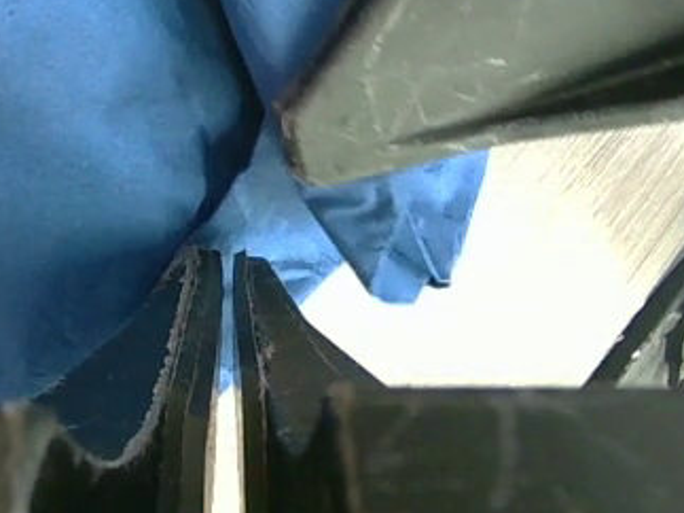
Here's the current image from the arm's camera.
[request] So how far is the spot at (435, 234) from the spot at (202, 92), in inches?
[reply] 2.1 inches.
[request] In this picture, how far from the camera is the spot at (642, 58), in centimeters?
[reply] 11.6 centimeters.
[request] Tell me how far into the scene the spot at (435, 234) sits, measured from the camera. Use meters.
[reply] 0.160 meters.
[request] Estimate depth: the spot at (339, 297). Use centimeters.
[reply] 19.6 centimeters.
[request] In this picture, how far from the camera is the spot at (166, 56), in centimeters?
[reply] 12.4 centimeters.
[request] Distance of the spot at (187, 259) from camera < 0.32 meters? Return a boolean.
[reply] True
